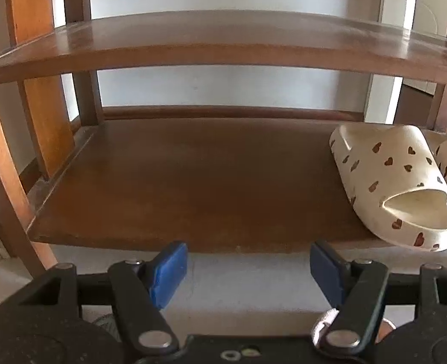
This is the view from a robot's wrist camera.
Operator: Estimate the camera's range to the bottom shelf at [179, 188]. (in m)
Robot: about 0.404 m
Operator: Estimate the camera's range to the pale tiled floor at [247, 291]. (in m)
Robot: about 0.395 m
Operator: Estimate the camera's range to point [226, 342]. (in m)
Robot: about 0.062 m
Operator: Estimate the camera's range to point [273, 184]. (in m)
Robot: about 0.409 m
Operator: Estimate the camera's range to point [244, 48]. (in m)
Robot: about 0.223 m
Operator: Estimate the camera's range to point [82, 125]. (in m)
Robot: about 0.554 m
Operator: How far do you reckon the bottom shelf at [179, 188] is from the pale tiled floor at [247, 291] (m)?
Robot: about 0.158 m
